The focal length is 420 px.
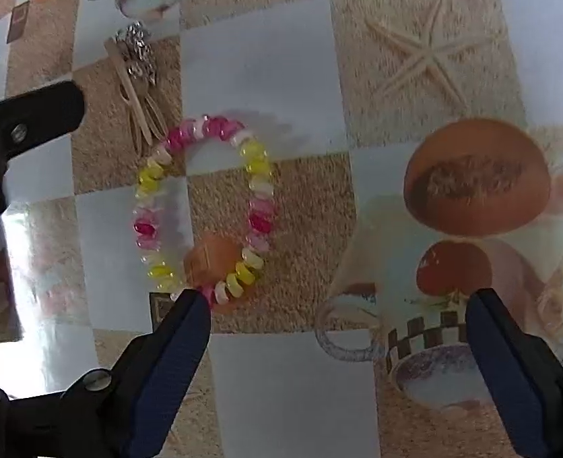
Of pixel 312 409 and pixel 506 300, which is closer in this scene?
pixel 506 300

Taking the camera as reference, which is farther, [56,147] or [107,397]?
[56,147]

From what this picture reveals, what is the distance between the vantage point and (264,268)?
0.155 meters

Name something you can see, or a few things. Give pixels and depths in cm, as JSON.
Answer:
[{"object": "silver charm", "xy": [139, 85], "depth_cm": 16.7}]

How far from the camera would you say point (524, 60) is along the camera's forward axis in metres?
0.121

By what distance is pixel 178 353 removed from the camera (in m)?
0.099

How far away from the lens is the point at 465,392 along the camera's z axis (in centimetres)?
13.2

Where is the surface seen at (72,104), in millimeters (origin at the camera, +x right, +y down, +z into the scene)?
(-77, -42, 131)

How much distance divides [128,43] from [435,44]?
0.134 meters

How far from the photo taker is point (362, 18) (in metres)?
0.138

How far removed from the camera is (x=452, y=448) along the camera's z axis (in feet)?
0.437

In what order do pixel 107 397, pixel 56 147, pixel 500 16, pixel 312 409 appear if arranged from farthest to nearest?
pixel 56 147, pixel 312 409, pixel 500 16, pixel 107 397

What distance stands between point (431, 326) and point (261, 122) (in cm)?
9.7

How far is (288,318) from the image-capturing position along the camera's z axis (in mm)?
153

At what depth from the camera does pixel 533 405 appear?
6.6 cm

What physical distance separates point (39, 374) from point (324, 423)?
0.549 feet

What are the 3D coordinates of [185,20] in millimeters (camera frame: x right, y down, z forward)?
(-44, -88, 160)

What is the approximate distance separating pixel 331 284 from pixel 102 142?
120 mm
